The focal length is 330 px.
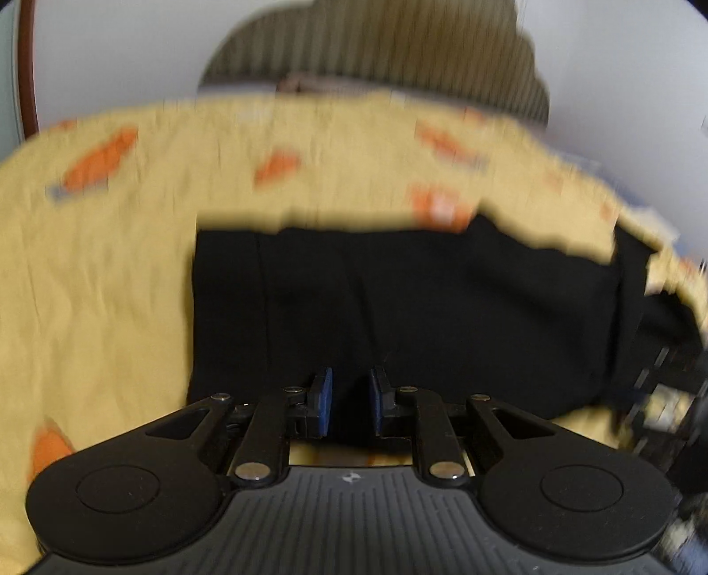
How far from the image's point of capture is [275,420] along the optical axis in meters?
0.078

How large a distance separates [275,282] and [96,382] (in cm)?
12.2

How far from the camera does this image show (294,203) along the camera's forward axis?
306 mm

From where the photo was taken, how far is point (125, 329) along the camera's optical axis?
170 millimetres

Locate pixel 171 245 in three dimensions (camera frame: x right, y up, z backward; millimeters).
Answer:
(-143, 40, -229)

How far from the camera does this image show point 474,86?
4.612 feet

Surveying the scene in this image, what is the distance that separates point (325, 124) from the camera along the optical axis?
0.499 m

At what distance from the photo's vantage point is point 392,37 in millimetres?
1077

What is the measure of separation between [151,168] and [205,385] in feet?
0.969

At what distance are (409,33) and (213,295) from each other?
1485 millimetres

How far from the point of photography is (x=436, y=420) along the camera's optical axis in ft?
0.263

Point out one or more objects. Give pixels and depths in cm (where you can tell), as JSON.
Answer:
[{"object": "pants", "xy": [398, 309]}, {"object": "sheet", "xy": [110, 265], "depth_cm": 20.0}]

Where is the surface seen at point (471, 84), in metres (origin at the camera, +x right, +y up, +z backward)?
(0.606, 1.097, -1.385)

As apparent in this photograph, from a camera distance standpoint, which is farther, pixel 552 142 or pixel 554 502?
pixel 552 142

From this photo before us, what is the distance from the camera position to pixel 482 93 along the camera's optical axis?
1.458m

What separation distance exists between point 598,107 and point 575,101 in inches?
7.42

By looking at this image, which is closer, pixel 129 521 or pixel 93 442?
pixel 129 521

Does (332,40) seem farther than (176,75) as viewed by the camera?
Yes
